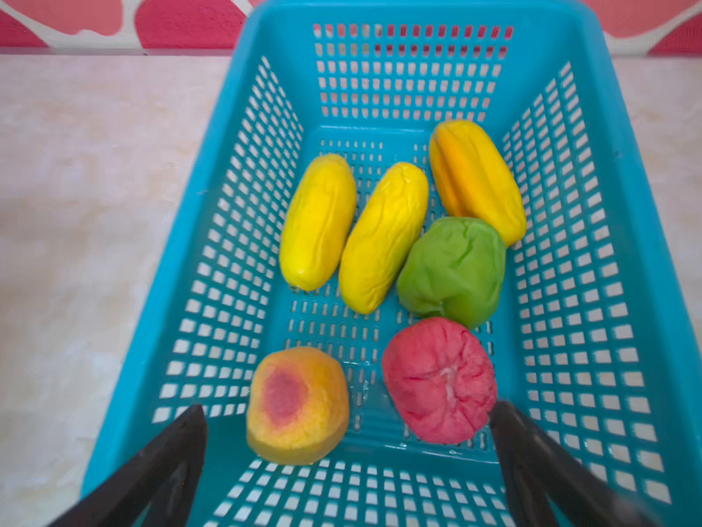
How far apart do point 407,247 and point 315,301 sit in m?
0.091

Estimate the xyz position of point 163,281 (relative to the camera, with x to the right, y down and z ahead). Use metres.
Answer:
(-0.104, 0.009, 0.161)

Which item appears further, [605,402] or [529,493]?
[605,402]

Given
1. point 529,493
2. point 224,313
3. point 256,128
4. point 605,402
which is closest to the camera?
point 529,493

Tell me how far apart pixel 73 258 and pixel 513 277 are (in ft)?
1.360

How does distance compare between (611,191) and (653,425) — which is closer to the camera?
(653,425)

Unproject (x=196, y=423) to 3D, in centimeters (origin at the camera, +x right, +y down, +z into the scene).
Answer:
(-4.9, 4.7, 9.3)

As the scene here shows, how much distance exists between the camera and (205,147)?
0.193 meters

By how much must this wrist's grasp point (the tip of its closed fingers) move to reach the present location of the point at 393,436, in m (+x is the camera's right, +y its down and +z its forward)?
(0.033, 0.071, 0.126)

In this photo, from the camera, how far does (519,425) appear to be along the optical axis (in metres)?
0.087

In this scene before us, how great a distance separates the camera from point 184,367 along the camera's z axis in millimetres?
167

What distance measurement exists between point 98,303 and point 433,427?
303 mm

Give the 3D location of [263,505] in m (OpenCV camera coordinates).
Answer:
(-0.048, 0.122, 0.162)

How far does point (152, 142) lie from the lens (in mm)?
339

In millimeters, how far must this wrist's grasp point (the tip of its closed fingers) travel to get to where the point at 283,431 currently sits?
74

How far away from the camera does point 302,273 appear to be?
21.4 cm

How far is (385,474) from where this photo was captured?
0.199 meters

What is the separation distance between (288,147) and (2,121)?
1.291 feet

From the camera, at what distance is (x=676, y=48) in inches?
13.31

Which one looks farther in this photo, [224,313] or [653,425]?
[224,313]

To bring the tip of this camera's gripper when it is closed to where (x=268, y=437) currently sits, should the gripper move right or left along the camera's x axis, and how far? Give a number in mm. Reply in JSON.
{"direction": "left", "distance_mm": 41}

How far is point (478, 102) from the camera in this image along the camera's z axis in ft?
0.929

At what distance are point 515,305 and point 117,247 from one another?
1.228 feet

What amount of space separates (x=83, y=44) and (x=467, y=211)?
58.3 centimetres

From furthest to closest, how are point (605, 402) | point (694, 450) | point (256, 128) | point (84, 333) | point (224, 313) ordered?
point (84, 333) > point (256, 128) > point (224, 313) > point (605, 402) > point (694, 450)

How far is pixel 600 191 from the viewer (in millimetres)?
179

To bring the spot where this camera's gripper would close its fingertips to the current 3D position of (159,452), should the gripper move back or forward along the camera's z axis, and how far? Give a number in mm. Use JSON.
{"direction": "back", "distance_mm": 19}
